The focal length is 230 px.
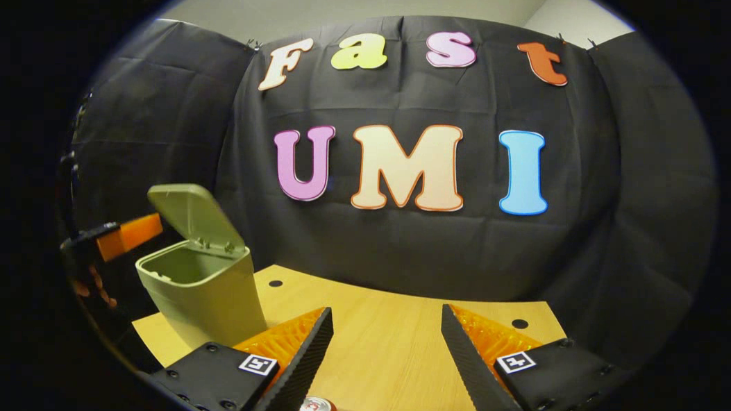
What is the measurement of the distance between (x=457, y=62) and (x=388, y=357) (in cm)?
100.7

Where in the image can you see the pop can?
(317,408)

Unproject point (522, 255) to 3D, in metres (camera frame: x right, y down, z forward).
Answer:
(0.473, 0.160, 0.557)

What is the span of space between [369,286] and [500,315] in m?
0.45

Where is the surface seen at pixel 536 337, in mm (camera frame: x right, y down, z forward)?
(439, 378, 365)

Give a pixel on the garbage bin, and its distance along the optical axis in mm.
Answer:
[204,297], 238 mm

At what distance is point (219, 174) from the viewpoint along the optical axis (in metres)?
0.89

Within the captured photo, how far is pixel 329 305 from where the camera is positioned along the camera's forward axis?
0.61 metres

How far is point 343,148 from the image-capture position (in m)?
0.72

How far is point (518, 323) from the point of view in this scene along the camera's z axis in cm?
44.8

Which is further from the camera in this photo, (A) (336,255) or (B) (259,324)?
(A) (336,255)

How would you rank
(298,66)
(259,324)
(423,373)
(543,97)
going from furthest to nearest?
(298,66)
(543,97)
(259,324)
(423,373)

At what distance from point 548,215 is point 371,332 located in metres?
0.63

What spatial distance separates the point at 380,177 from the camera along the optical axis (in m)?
0.69

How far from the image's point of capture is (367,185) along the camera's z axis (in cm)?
70.0

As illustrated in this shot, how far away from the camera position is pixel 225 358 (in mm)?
60

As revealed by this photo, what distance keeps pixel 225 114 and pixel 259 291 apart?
2.979 ft

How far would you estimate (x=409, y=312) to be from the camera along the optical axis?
22.54 inches

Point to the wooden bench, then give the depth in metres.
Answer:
(389, 342), 0.442 metres

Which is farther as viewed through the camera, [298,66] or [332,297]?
[298,66]
